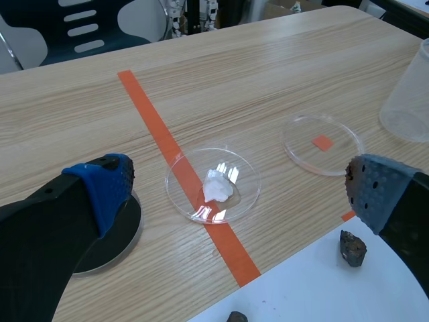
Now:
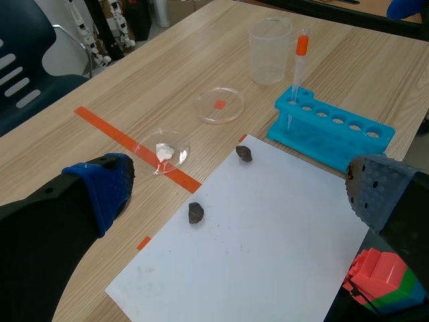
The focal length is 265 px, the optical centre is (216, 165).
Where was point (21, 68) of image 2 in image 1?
[94, 11]
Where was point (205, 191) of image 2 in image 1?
[263, 292]
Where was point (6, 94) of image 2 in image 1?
[69, 33]
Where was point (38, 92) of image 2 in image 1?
[102, 43]
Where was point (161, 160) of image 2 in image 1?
[207, 199]
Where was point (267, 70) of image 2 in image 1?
[417, 120]
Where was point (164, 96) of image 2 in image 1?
[243, 98]
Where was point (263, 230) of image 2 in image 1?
out of view
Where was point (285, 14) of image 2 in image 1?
out of view
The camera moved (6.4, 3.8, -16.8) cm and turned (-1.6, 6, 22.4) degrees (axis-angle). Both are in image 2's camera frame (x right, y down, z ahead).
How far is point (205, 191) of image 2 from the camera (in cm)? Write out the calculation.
Match in image 1: (263, 292)
Lens distortion: small
Corrected for the turn = (263, 292) rotated by (1.6, -6, -22.4) degrees = (277, 259)
Shift in x = 277 − 205 = 72 px
Pixels from centre = 277 − 216 = 61 px
Depth = (focal length × move right − pixels from centre × move ahead) / shift = (265 × 6.4 − 61 × (-16.8)) / 72 = (1696 − (-1024.8)) / 72 = 2720.8 / 72 = 37.8 cm
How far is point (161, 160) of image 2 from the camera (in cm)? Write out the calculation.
Match in image 1: (207, 199)
Lens distortion: small
Corrected for the turn = (207, 199) rotated by (1.6, -6, -22.4) degrees = (192, 198)
Shift in y = 198 − 160 = 38 px
Pixels from centre = 198 − 165 = 33 px
Depth = (focal length × move down − pixels from centre × move ahead) / shift = (265 × 3.8 − 33 × (-16.8)) / 38 = (1007 − (-554.4)) / 38 = 1561.4 / 38 = 41.1 cm
